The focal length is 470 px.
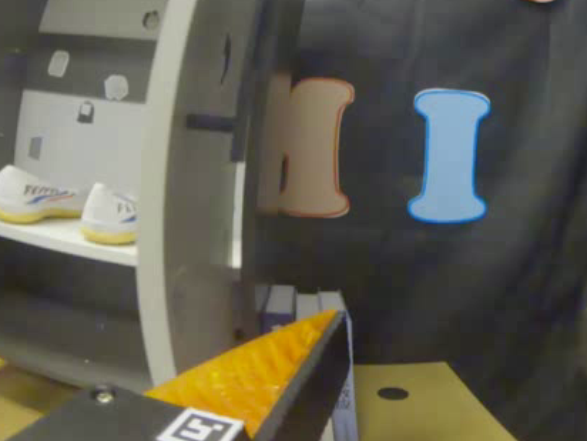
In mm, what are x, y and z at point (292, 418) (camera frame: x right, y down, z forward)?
(-5, 57, 108)

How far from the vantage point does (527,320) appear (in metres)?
0.986

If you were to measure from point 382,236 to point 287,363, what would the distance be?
0.853 meters

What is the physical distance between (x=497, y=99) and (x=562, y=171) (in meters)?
0.236

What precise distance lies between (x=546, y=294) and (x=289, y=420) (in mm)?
1053

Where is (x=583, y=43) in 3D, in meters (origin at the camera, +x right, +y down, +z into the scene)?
(0.635, -0.442, 0.791)

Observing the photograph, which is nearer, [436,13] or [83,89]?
[83,89]

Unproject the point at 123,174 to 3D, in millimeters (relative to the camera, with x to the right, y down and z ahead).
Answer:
(-305, -72, 768)

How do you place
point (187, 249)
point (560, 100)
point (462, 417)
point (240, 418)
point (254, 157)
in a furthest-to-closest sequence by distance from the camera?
1. point (560, 100)
2. point (462, 417)
3. point (254, 157)
4. point (187, 249)
5. point (240, 418)

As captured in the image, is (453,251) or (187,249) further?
(453,251)

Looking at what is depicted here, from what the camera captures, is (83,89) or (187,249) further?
(83,89)

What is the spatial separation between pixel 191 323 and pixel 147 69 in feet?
1.963

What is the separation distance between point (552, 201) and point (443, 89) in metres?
0.375

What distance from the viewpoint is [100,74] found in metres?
0.741

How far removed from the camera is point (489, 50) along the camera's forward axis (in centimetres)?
85.8

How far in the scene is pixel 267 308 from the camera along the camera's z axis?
1.939ft

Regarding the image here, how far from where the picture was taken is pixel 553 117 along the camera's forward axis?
847mm

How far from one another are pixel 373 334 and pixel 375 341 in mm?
21

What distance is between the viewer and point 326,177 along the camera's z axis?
949 millimetres

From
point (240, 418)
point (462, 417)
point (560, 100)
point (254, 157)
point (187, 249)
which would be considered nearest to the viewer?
point (240, 418)

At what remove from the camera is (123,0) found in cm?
71.9

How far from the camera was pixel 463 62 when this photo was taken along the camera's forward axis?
2.865 feet

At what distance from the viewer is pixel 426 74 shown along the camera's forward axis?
0.892 meters
